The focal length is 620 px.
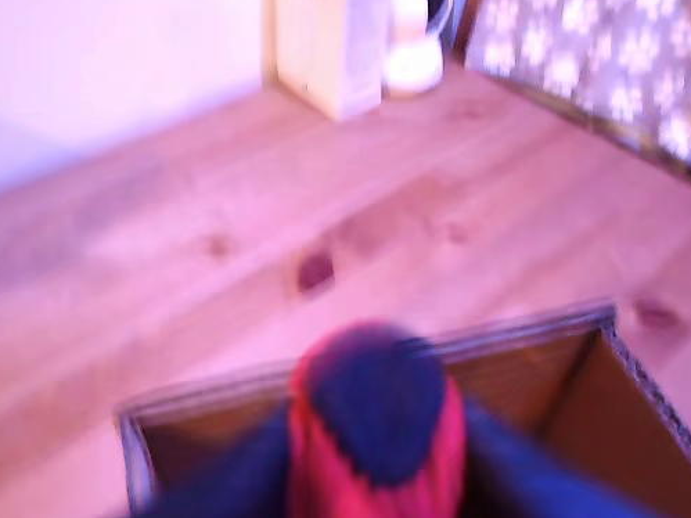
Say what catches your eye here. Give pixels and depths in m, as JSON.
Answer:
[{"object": "footbag", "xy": [374, 459], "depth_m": 0.095}]

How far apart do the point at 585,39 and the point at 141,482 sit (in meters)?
0.56

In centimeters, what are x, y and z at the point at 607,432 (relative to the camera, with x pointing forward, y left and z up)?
(19.9, -8.4, -5.6)

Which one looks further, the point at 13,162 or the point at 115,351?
the point at 13,162

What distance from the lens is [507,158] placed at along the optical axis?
1.742 ft

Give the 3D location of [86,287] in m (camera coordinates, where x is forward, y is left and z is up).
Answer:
(0.410, 0.169, -0.019)

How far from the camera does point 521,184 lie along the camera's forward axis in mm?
507

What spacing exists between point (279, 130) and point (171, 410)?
408 mm

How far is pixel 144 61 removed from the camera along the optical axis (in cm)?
49.6

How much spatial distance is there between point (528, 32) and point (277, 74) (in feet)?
0.79

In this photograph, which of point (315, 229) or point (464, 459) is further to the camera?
point (315, 229)

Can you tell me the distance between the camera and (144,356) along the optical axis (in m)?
0.37

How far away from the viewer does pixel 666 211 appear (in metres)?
0.49

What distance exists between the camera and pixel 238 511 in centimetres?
8.3

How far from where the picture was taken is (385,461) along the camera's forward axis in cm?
9.5

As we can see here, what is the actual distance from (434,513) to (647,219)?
17.94 inches

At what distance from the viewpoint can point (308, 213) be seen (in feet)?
1.54
